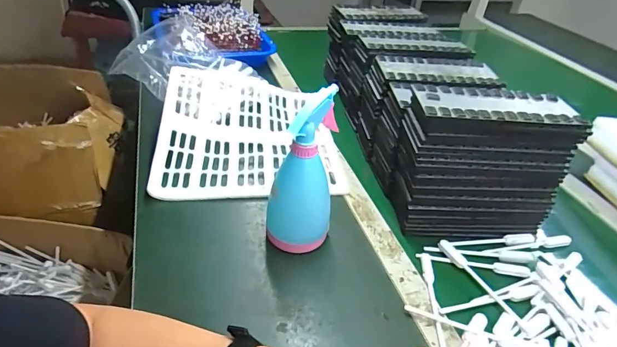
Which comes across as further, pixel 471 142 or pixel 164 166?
pixel 164 166

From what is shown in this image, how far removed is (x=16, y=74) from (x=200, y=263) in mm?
795

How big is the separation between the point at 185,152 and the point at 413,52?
0.42 m

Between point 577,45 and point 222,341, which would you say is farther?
point 577,45

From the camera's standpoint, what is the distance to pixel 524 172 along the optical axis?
505 millimetres

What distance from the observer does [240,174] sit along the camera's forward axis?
61.7 cm

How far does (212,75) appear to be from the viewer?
75.9 centimetres

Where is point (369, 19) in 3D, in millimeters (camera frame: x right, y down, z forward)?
(127, -322, 809)

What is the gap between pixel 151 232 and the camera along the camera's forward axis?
51.4 cm

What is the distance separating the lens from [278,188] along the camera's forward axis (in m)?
0.48

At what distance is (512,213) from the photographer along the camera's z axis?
541 mm

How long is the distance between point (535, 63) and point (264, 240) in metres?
1.11

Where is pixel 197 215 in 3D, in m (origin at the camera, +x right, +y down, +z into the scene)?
(-0.157, 0.059, 0.549)

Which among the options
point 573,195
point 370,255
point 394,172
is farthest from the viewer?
point 573,195

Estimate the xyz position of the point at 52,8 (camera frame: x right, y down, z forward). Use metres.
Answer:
(-1.234, -0.792, 1.857)

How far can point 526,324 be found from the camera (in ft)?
1.48

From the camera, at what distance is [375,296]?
46.7 centimetres

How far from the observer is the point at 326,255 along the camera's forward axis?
516 millimetres

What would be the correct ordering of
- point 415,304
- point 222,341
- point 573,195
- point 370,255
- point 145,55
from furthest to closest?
1. point 145,55
2. point 573,195
3. point 370,255
4. point 415,304
5. point 222,341

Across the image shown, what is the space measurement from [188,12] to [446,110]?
807 mm

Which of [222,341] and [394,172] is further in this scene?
[394,172]

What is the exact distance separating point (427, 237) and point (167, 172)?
39.7 centimetres

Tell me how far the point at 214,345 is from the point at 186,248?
198 millimetres
